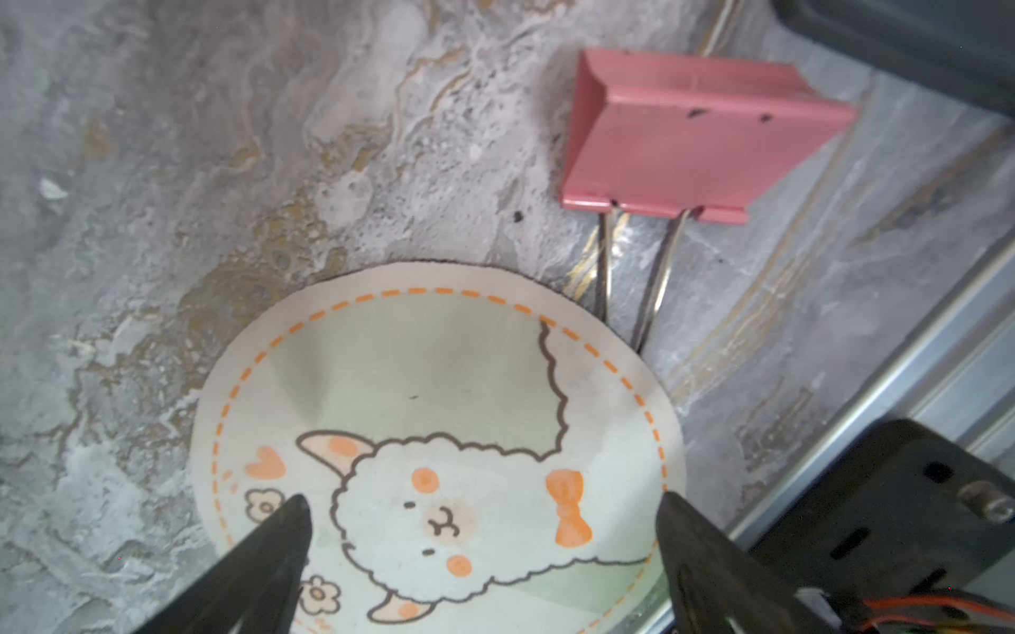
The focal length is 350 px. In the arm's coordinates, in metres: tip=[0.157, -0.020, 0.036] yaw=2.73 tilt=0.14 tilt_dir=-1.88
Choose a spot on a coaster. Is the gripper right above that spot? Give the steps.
Coaster: at (424, 394)
Going straight down, the gripper lands at: (494, 441)
Offset right in the image ≈ -0.023 m
Offset up in the image ≈ 0.017 m
Image right, in the arm's axes = (cos(yaw), sin(yaw)) = (cos(2.73), sin(2.73)) = (-0.916, 0.400)
Image up, in the arm's axes = (-sin(yaw), cos(yaw)) = (-0.400, -0.916)
Move = offset right * image right + offset up * image up = -0.023 * (-0.916, 0.400) + 0.017 * (-0.400, -0.916) = (0.014, -0.025) m
Target = tip + move = (0.157, -0.020) + (0.014, -0.025) = (0.171, -0.045) m
Distance to move = sqrt(0.014^2 + (-0.025)^2) = 0.029 m
Lined up (within 0.02 m)? 0.029 >= 0.02, so no
